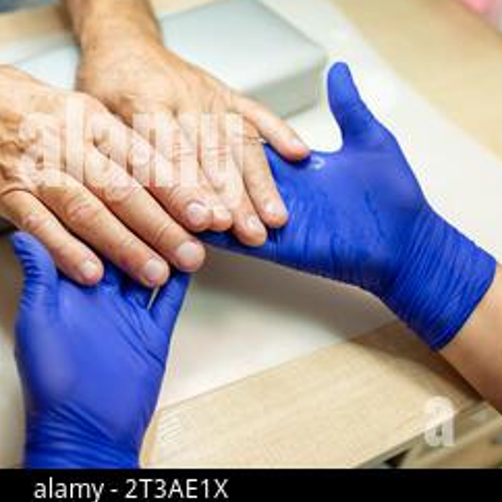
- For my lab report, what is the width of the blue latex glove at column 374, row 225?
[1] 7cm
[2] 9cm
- 2
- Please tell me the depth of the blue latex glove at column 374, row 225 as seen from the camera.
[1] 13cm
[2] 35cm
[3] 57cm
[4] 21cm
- 3
